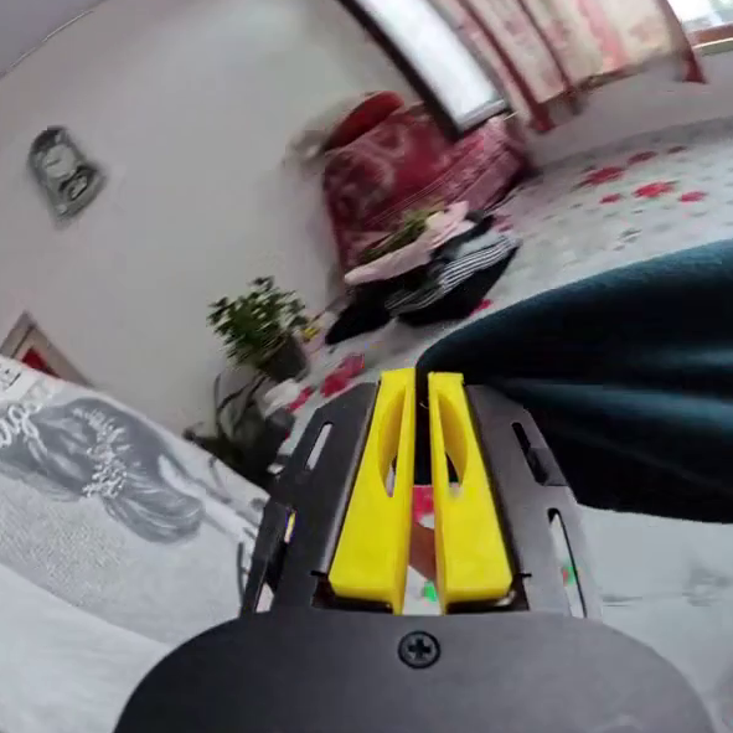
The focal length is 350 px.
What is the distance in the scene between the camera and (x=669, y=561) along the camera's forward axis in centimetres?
27.1

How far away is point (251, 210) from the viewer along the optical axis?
74.91 inches

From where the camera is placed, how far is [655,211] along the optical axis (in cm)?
79.7

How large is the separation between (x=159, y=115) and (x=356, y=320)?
1.770 metres

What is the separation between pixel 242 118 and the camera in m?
1.757

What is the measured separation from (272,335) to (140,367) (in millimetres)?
913

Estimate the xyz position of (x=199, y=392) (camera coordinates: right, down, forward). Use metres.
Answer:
(-0.990, 0.145, 1.944)

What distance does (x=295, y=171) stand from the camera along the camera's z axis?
6.372ft

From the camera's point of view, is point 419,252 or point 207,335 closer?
point 419,252

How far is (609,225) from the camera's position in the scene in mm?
916

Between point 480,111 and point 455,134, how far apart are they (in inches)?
12.37

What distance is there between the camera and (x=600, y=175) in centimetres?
124.0

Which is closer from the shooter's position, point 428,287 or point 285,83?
point 428,287

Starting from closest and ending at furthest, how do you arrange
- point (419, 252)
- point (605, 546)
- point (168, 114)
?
1. point (605, 546)
2. point (419, 252)
3. point (168, 114)

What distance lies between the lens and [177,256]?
1801 millimetres

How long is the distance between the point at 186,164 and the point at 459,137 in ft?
5.153

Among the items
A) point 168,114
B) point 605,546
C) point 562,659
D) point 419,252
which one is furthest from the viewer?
point 168,114

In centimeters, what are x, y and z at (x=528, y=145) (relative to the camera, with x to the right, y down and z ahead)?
(96.0, -137.5, 175.5)

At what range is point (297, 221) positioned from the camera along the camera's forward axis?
6.599ft

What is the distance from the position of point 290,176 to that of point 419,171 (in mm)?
800

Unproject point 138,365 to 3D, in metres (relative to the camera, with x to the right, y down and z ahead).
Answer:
(-1.321, -0.017, 1.799)

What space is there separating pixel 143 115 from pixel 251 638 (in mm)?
2533

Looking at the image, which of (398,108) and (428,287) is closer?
(428,287)
